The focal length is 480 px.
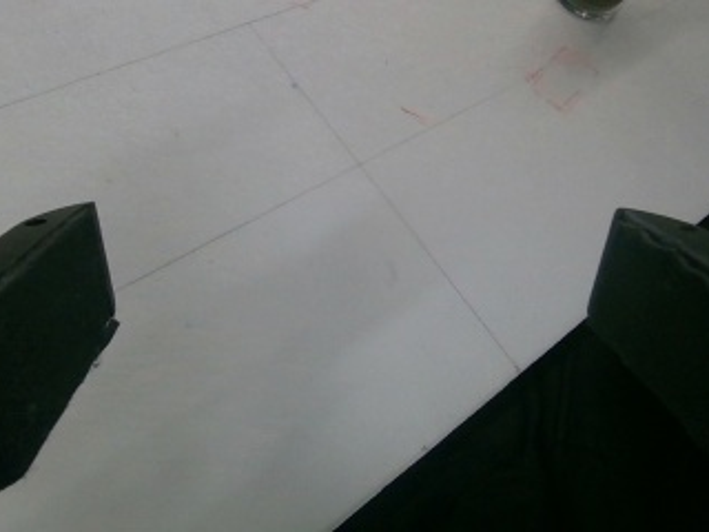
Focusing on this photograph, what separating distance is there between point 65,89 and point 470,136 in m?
0.181

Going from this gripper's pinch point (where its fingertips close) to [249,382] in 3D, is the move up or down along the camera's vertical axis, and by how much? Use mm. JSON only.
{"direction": "down", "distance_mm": 45}

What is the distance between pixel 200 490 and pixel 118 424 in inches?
1.34

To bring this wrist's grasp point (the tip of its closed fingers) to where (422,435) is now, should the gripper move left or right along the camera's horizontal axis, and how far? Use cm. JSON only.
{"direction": "right", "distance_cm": 2.7}

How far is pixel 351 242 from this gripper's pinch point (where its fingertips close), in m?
0.089

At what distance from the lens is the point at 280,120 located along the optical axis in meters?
0.211

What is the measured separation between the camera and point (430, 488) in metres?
0.167

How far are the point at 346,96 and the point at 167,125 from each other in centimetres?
8.3

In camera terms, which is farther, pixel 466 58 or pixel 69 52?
pixel 466 58

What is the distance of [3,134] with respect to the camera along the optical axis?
17.7 cm

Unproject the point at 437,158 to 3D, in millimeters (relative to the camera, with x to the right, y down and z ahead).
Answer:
(38, -49, 224)

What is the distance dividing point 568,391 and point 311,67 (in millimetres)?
181

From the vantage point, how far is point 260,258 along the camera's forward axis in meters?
0.184

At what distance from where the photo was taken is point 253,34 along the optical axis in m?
0.227

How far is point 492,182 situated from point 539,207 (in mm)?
24

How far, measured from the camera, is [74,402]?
149mm

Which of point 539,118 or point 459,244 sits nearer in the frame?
point 459,244

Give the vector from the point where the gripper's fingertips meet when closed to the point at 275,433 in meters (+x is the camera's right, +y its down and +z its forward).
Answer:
(-0.024, 0.061, 0.053)

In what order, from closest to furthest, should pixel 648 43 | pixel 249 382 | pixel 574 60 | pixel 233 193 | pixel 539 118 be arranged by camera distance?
pixel 249 382 < pixel 233 193 < pixel 539 118 < pixel 574 60 < pixel 648 43

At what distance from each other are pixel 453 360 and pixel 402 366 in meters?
0.021

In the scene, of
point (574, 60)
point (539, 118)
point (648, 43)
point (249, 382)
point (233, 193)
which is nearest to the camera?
point (249, 382)

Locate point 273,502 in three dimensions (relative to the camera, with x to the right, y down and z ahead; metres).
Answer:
(-0.026, 0.076, 0.153)

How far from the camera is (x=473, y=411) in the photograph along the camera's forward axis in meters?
0.182

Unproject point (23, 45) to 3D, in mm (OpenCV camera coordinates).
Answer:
(-142, -94, 195)

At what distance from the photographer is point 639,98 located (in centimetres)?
27.4

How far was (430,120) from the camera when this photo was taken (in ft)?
0.761
